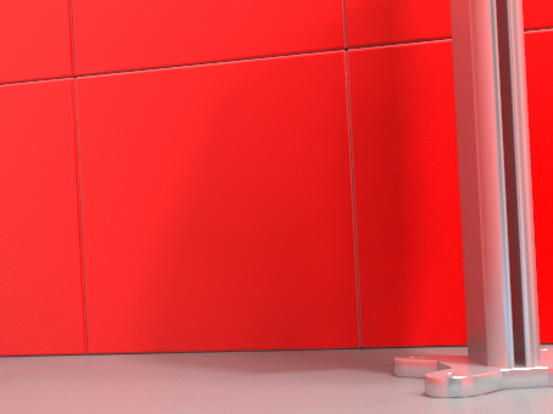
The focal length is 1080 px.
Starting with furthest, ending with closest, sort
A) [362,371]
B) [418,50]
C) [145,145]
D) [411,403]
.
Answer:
[145,145] → [418,50] → [362,371] → [411,403]

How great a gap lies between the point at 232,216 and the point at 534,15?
597 millimetres

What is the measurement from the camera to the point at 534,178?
172cm

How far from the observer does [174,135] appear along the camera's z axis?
1.89m

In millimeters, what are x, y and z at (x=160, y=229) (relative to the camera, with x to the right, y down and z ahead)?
(-204, 40, 1894)

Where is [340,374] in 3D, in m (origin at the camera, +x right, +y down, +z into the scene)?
(0.09, 0.22, 1.43)

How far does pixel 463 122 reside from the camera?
131 cm

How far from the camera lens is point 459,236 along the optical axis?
5.73ft

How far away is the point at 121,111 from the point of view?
1.92 meters

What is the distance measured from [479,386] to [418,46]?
2.51 ft

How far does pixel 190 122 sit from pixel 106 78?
180 millimetres

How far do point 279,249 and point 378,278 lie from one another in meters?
0.18

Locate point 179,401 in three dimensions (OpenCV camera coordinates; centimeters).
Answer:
(-11, 22, 124)

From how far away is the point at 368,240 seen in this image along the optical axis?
5.87 feet

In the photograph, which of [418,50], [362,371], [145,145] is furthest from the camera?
[145,145]

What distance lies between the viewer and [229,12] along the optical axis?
187cm

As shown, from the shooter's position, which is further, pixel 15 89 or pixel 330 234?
pixel 15 89

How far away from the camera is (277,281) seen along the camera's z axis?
1.83 metres

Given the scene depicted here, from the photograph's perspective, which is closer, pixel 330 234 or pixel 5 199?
pixel 330 234

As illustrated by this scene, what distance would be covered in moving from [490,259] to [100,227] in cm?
89

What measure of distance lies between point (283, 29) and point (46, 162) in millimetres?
495

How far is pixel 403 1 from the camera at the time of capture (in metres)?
1.78

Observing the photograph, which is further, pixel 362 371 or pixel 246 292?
pixel 246 292
